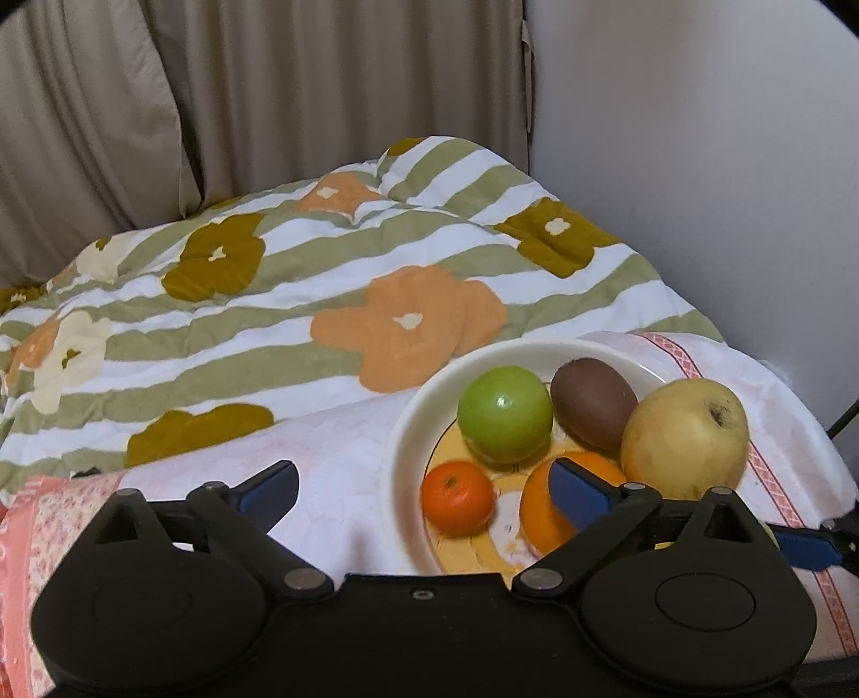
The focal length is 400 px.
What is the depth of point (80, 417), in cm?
50.8
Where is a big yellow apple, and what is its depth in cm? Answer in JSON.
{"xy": [685, 438], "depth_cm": 15.0}
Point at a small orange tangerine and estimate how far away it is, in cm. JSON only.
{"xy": [457, 498], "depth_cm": 18.9}
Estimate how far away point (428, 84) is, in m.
0.986
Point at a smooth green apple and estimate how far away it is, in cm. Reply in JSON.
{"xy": [504, 414], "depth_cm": 20.4}
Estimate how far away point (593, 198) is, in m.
0.985
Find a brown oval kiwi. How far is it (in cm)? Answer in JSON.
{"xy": [594, 402], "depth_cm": 21.6}
